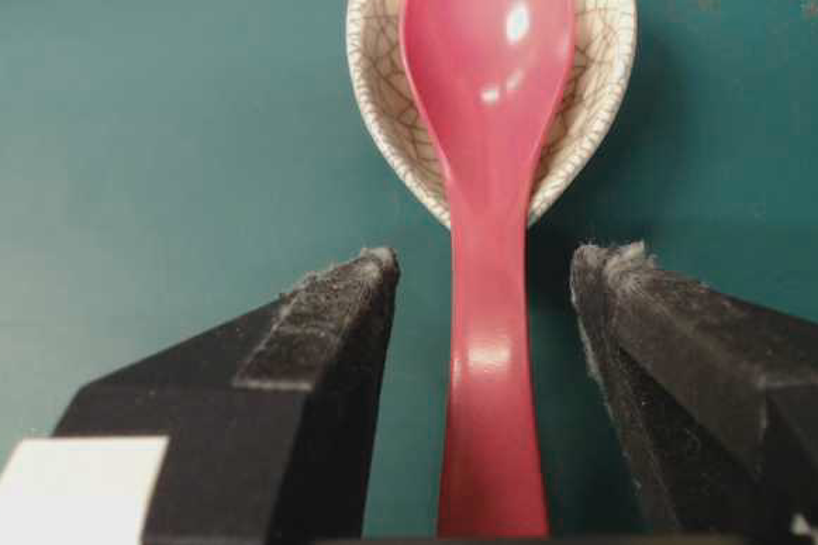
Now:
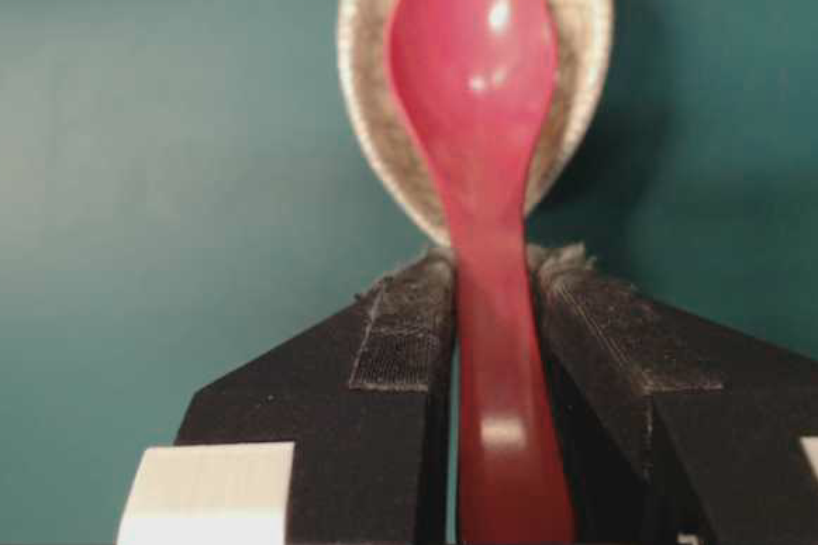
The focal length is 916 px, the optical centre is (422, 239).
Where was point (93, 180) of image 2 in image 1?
[43, 176]
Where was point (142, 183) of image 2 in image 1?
[101, 182]
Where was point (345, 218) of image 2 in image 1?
[332, 226]
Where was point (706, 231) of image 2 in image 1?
[728, 253]
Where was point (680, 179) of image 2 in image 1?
[698, 201]
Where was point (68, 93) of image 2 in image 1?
[25, 87]
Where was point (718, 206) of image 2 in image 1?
[739, 228]
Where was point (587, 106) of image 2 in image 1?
[615, 97]
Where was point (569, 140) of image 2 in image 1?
[596, 129]
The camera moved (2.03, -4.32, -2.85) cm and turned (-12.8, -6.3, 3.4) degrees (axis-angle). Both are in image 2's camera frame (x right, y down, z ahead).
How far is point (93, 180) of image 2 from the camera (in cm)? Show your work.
Match in image 1: (43, 176)
Lens distortion: small
With the camera's turn undone = (43, 176) rotated by (12.8, 6.3, -3.4) degrees = (136, -10)
Parallax in y = -10 - 180 = -190 px
Pixels from centre = -10 - 239 = -249 px
Depth = (focal length * move down - pixels from centre * move ahead) / parallax = (916 * (-4.32) - (-249) * (-2.85)) / (-190) = (-3957.12 - 709.65) / (-190) = -4666.77 / (-190) = 24.6 cm
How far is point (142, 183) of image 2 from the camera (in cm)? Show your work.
Match in image 1: (101, 182)
Lens distortion: small
With the camera's turn undone = (101, 182) rotated by (12.8, 6.3, -3.4) degrees = (192, -8)
Parallax in y = -8 - 183 = -191 px
Pixels from centre = -8 - 239 = -247 px
Depth = (focal length * move down - pixels from centre * move ahead) / parallax = (916 * (-4.32) - (-247) * (-2.85)) / (-191) = (-3957.12 - 703.95) / (-191) = -4661.07 / (-191) = 24.4 cm
